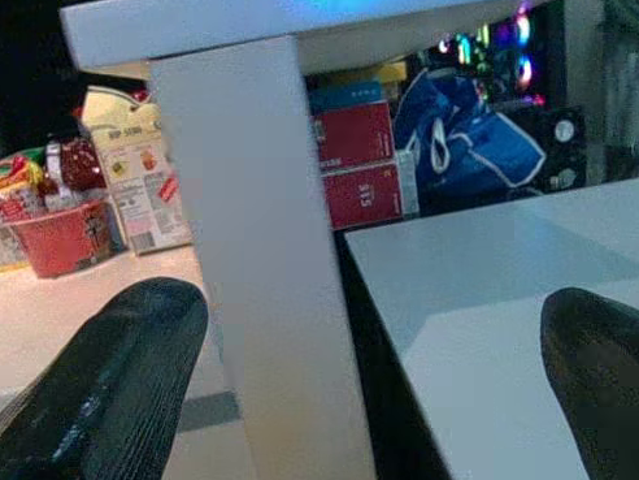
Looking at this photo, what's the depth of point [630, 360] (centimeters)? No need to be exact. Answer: 7 centimeters
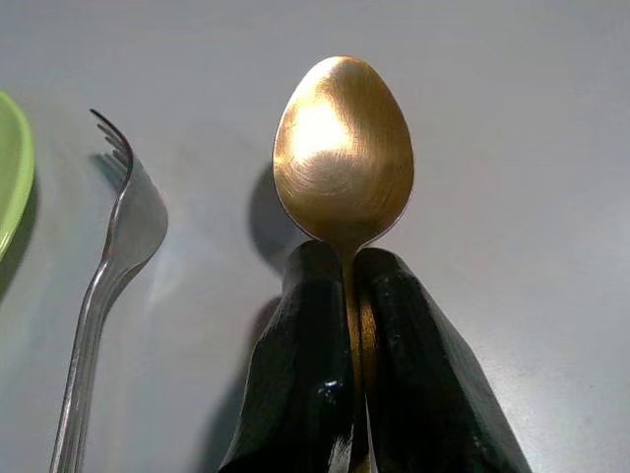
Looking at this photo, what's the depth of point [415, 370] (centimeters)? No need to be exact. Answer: 6 centimeters
